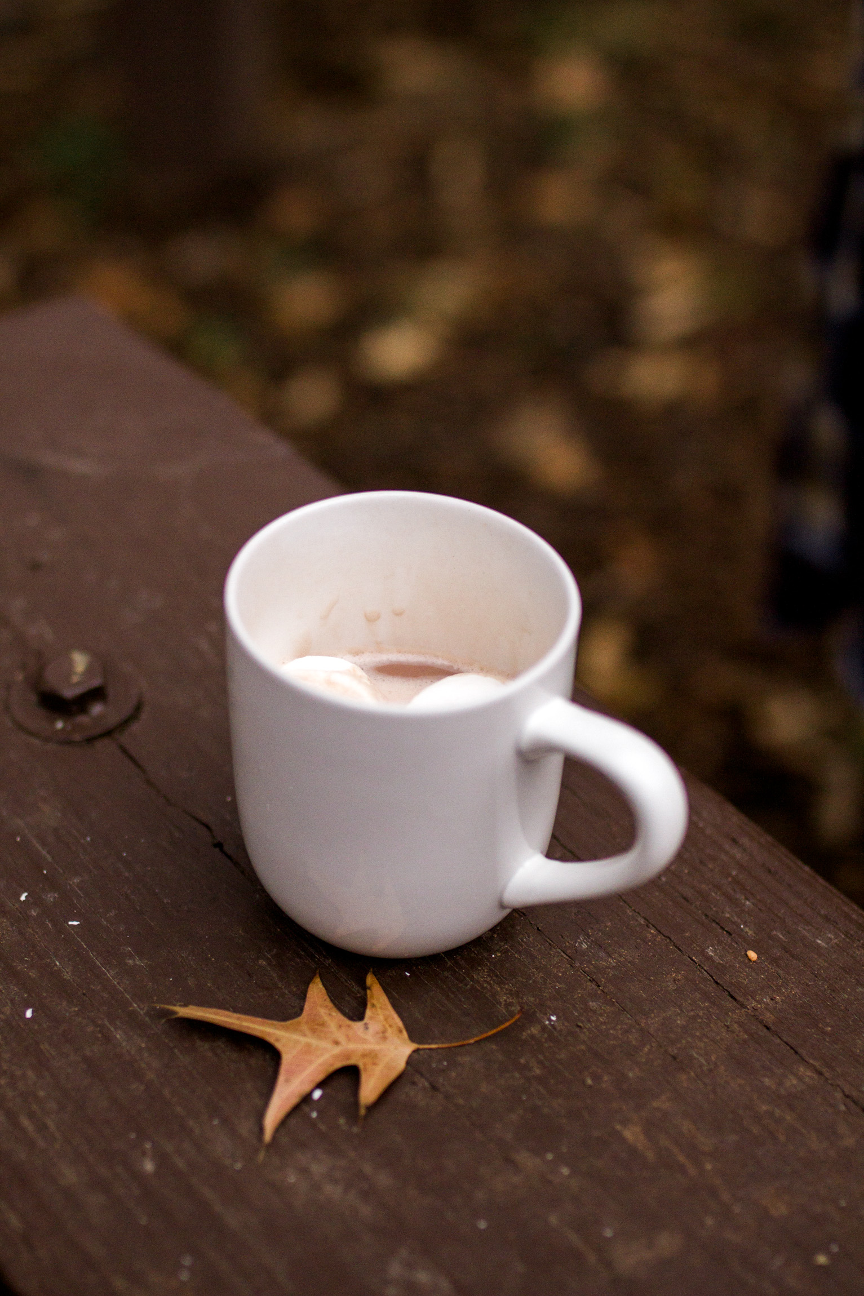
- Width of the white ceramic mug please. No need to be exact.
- 91 mm.
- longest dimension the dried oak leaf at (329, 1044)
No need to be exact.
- 92 mm.
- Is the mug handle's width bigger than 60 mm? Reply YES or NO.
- NO.
